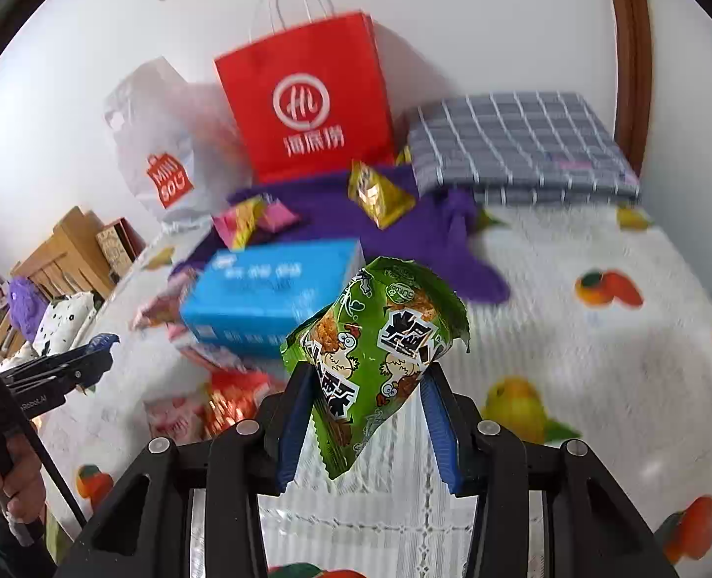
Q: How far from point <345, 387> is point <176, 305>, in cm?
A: ~22.7 cm.
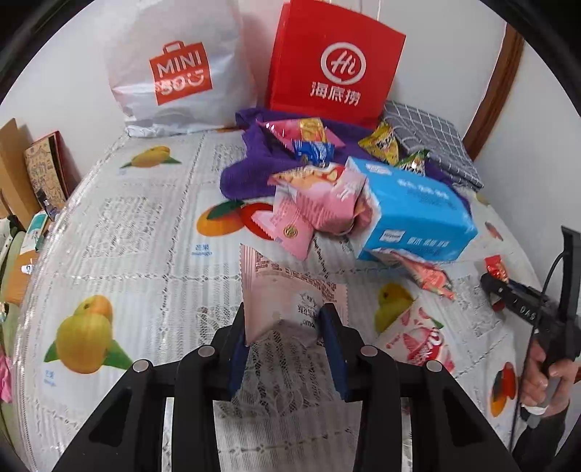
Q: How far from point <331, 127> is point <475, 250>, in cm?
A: ~32.3 cm.
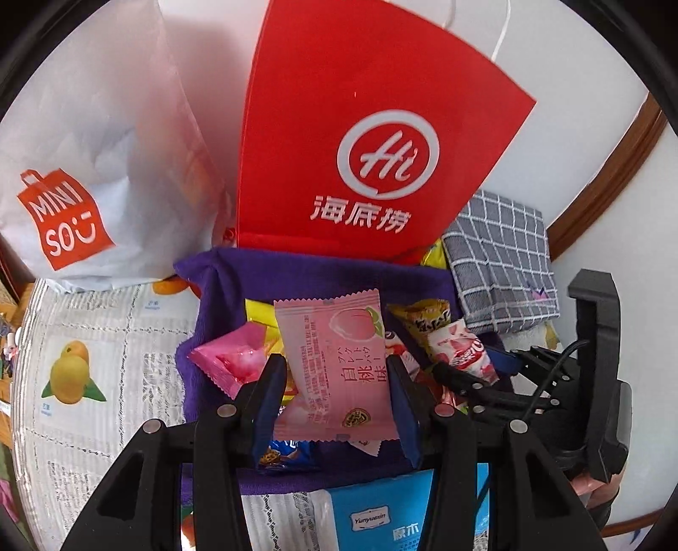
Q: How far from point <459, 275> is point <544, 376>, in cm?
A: ~16.5 cm.
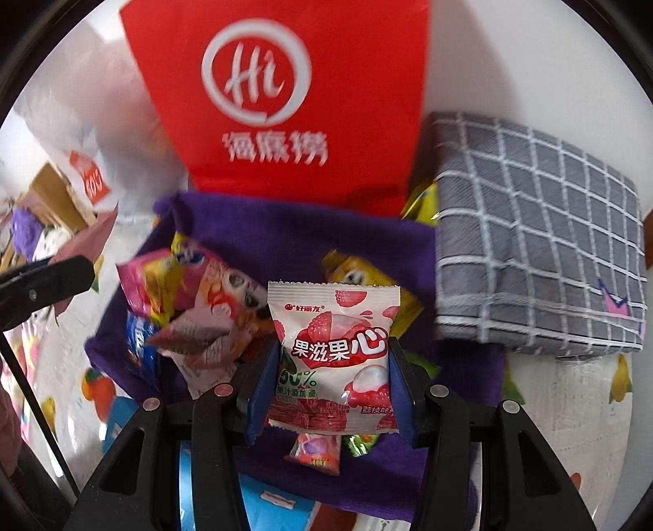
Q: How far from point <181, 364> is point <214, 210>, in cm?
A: ~15.7 cm.
